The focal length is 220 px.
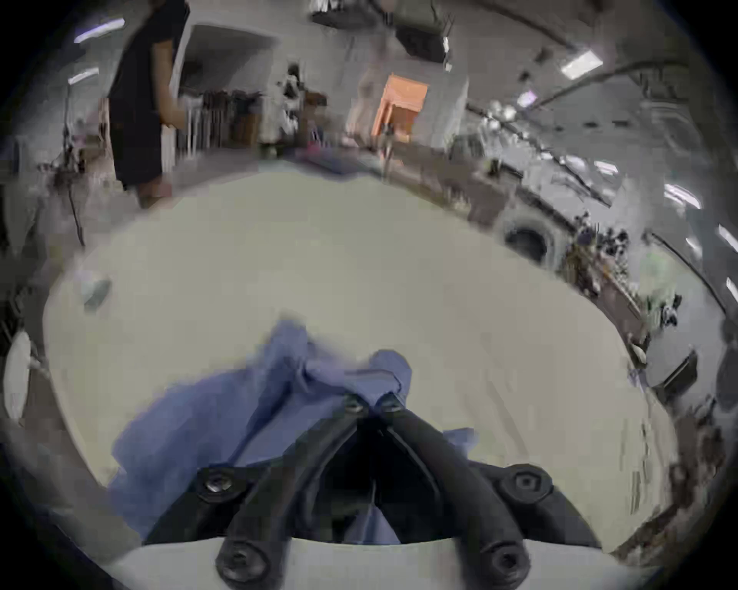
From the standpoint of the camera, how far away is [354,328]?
314 mm

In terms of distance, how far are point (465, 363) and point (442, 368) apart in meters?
0.054

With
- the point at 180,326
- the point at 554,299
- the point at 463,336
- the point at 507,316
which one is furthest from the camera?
the point at 554,299

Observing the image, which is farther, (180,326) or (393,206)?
(393,206)

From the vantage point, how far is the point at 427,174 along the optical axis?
1.337 metres

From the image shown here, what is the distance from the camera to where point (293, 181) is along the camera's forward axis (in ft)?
2.077

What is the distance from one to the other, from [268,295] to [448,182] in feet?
4.749

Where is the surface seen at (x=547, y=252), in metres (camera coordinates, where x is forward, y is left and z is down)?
(1.193, -1.260, -0.307)

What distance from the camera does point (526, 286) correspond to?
2.303 feet

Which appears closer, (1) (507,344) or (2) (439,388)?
(2) (439,388)

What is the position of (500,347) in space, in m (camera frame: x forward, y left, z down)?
(0.396, -0.272, 0.107)

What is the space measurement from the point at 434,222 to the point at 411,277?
1.544 feet

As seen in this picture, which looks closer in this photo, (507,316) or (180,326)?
(180,326)

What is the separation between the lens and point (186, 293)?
244 millimetres

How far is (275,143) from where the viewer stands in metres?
2.693

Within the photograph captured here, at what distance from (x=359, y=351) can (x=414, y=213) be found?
668 mm

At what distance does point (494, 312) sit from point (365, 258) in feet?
1.114

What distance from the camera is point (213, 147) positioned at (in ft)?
9.630

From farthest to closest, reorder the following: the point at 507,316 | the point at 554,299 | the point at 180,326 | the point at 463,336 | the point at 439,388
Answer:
1. the point at 554,299
2. the point at 507,316
3. the point at 463,336
4. the point at 439,388
5. the point at 180,326

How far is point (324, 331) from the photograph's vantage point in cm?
29.4

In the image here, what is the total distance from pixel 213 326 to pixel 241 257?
14.3 cm

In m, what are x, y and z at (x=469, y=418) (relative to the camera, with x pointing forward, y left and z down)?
(0.262, -0.144, 0.177)

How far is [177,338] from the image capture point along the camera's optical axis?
7.81 inches
